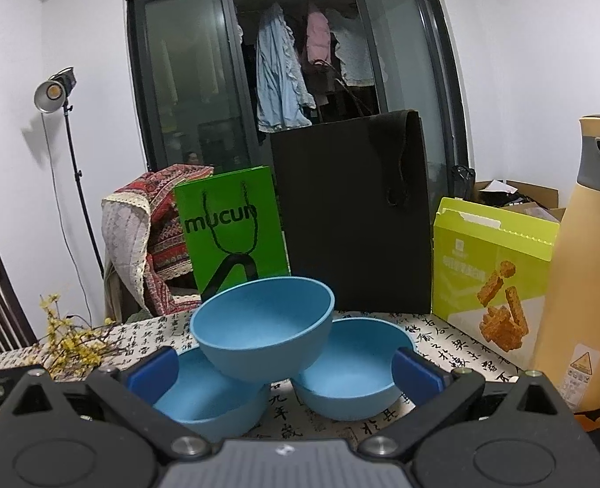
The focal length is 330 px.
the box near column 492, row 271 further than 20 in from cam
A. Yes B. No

B.

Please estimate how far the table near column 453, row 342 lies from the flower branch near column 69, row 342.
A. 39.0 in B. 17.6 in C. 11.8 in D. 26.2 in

D.

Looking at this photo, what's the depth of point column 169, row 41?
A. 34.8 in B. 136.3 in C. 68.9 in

C.

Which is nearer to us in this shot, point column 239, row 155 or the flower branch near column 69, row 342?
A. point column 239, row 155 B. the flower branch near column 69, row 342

B.

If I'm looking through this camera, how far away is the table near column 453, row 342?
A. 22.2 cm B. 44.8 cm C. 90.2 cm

B.

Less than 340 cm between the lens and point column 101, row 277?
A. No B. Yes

B.

